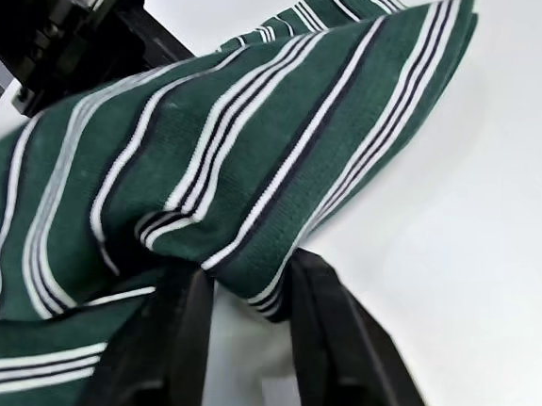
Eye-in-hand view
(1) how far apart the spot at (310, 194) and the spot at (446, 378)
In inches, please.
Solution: Best guess: 2.5 inches.
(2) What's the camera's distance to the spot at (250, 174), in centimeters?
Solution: Maybe 8.8 centimeters.
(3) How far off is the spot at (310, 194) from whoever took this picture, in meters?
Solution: I'd estimate 0.086 meters.
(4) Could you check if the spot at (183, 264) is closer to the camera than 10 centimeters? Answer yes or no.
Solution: Yes
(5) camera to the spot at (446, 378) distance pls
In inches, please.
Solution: 3.1 inches.
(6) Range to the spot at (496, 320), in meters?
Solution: About 0.083 meters from the camera.
